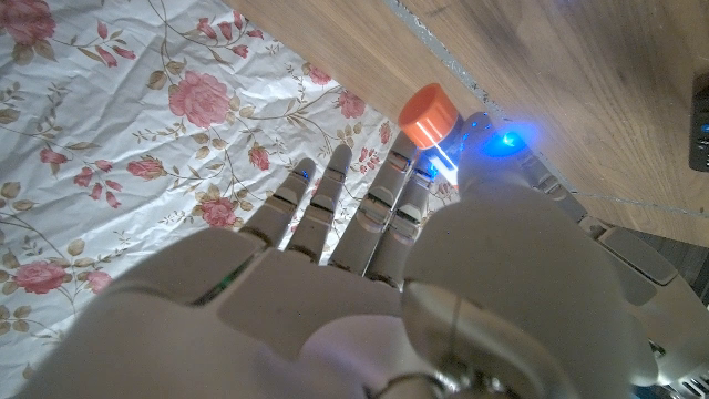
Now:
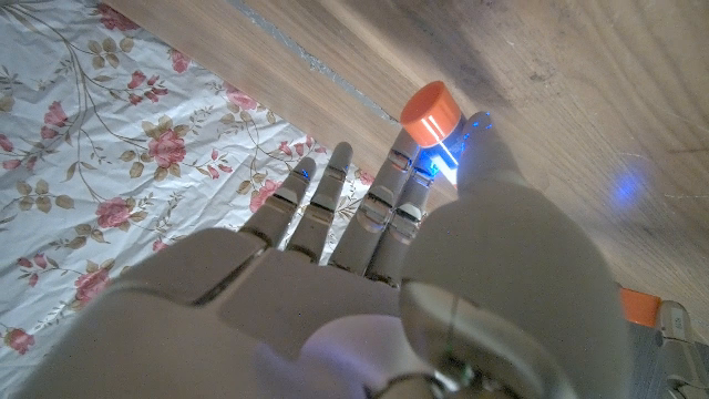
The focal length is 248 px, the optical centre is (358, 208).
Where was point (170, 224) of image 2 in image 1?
[58, 128]
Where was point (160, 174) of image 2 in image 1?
[21, 55]
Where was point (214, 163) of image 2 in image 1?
[105, 43]
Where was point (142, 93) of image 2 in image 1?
out of view
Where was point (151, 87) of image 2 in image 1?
out of view
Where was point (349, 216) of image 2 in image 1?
[300, 122]
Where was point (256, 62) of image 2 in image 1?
out of view
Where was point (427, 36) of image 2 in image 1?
out of view
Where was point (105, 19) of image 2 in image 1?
out of view
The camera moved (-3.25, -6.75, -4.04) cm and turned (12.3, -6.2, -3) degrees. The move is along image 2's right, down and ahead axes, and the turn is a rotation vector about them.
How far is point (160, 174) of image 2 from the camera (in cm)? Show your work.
Same point in image 1: (21, 55)
Lens distortion: small, but non-square pixels can throw off triangulation
Depth by eye ~ 42.1 cm
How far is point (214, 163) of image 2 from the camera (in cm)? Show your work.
Same point in image 1: (105, 43)
Lens distortion: small, but non-square pixels can throw off triangulation
Depth by eye ~ 44.9 cm
